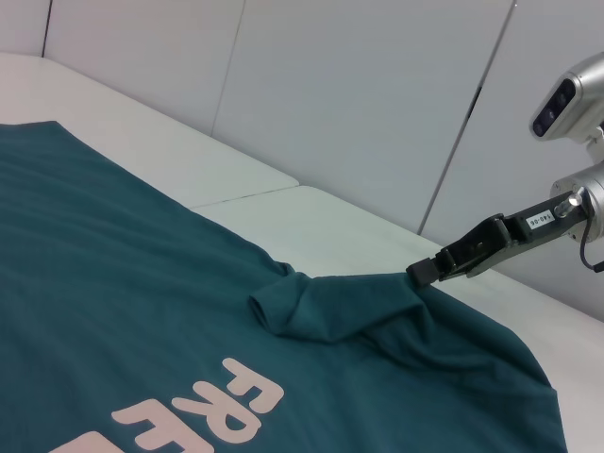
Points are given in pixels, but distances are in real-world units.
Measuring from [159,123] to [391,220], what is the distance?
0.399 meters

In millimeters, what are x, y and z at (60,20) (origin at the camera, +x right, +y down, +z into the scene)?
(-422, -378, 1045)

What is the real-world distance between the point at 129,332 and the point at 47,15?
881mm

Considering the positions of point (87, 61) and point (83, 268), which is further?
point (87, 61)

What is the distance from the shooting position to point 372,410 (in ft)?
1.257

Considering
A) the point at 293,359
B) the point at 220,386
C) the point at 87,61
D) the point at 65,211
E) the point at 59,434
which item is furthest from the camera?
the point at 87,61

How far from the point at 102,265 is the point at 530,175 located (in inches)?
22.10

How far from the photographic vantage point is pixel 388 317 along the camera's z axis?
0.457m

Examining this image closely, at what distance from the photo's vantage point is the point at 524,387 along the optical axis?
415 mm

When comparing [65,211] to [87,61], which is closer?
[65,211]

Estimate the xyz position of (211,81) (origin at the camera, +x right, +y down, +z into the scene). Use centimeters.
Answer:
(-13.6, -24.2, 93.8)

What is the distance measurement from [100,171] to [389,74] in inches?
16.41

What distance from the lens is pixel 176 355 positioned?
1.221 ft

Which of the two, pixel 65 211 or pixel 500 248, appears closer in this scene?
pixel 500 248

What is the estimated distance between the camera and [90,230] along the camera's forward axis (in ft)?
1.615

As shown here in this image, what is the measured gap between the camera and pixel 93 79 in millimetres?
1042

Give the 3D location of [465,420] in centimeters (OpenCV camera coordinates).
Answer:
(11.8, 13.2, 40.3)

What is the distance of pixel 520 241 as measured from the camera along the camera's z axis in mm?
455

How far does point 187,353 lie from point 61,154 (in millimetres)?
356

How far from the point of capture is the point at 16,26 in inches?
39.66

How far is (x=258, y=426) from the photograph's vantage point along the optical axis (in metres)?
0.335

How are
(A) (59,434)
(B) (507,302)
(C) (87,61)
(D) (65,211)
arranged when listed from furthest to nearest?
1. (C) (87,61)
2. (B) (507,302)
3. (D) (65,211)
4. (A) (59,434)

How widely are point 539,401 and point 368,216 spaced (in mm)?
444
